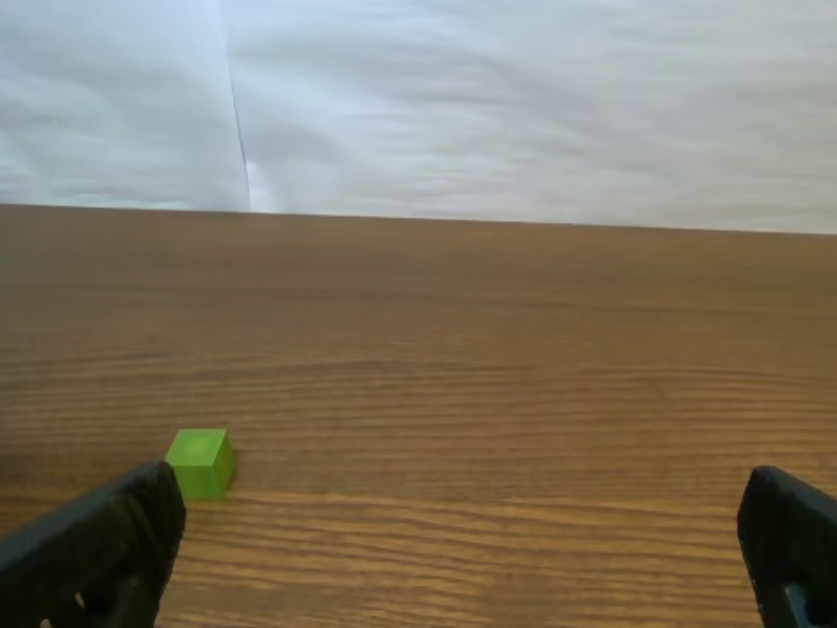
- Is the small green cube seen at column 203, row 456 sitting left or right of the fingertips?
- Left, as far as I can tell.
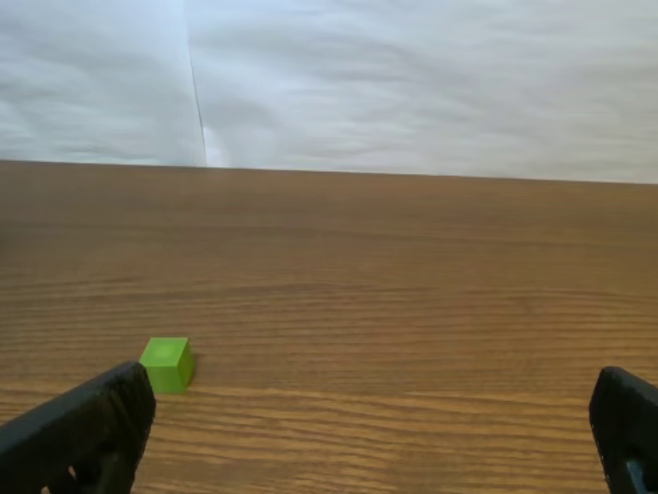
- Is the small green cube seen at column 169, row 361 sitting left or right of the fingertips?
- Left, as far as I can tell.
